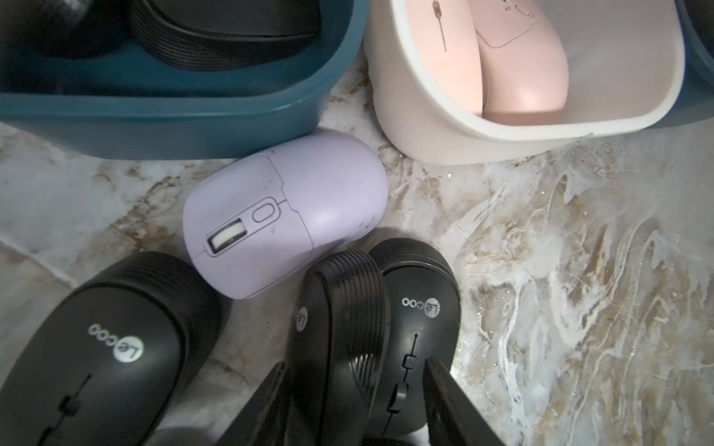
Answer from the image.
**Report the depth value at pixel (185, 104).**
3.0 inches.

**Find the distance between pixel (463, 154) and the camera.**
About 5.3 inches from the camera.

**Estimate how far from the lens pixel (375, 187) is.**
Close to 5.3 inches.

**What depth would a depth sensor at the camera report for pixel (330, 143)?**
Its depth is about 4.8 inches.

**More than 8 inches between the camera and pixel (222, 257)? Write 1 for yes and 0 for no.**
0

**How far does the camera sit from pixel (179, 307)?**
It's about 4.2 inches away.

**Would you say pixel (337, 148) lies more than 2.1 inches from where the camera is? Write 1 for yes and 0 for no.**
1

